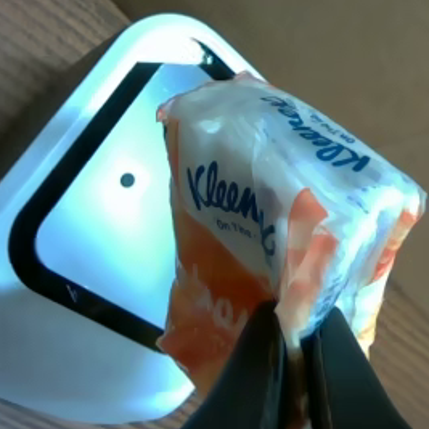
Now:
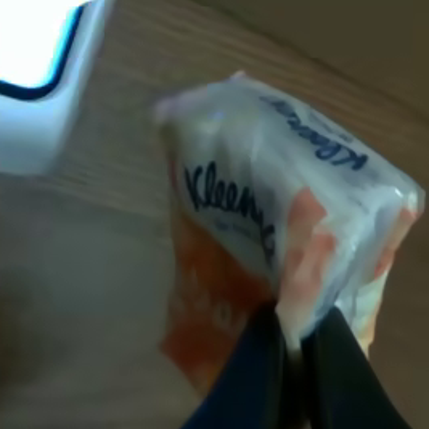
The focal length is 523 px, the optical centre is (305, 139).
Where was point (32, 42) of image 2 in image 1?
hidden
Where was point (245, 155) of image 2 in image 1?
moved
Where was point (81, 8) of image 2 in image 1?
hidden
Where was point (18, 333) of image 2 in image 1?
out of view
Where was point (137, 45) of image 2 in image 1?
hidden
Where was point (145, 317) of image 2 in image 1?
out of view
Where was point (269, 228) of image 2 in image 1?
on the gripper
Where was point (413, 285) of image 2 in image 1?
out of view
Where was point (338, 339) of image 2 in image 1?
on the gripper
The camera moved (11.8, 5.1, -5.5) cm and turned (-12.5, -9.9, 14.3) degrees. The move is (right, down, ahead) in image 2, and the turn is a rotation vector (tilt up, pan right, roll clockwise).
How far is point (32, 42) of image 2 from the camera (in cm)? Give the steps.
Same point in image 1: hidden, so can't triangulate
Depth by eye ≈ 22.4 cm
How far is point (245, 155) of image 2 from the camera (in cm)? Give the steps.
Same point in image 1: it moved, so can't triangulate
Depth by eye ≈ 10.2 cm
